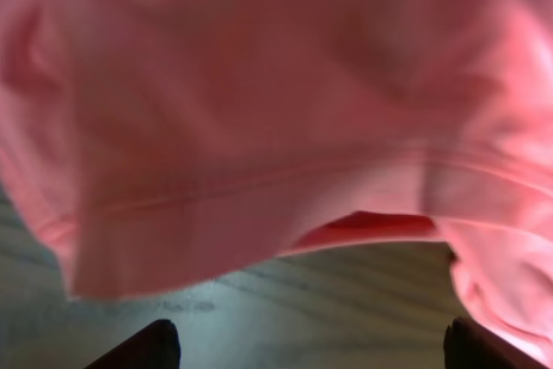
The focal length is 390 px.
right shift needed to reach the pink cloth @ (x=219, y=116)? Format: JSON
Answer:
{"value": false}
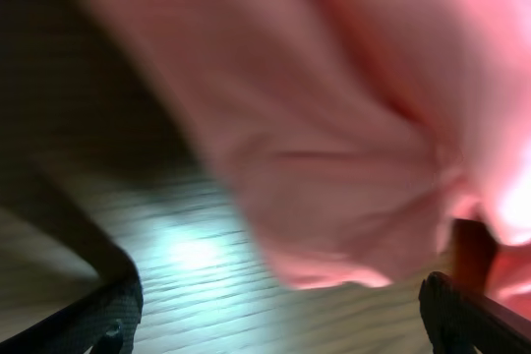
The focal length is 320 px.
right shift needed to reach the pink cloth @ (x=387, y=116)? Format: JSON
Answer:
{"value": true}
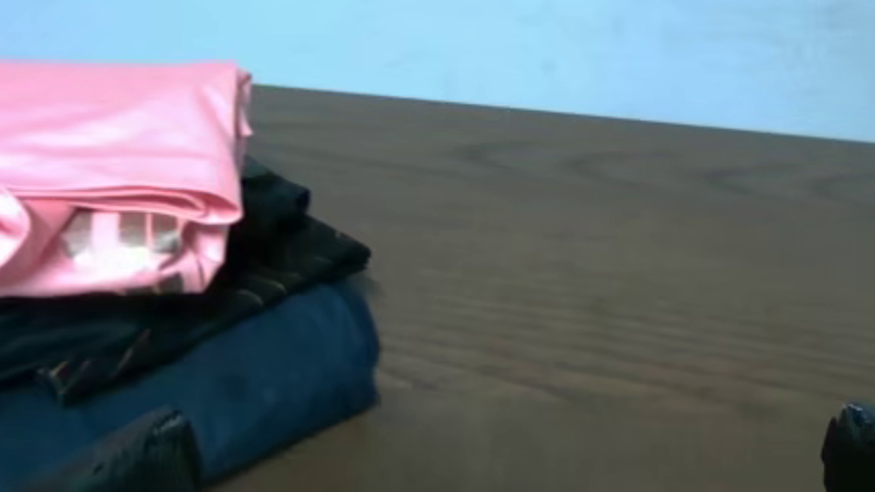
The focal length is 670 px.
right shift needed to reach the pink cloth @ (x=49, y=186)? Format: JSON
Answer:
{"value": false}
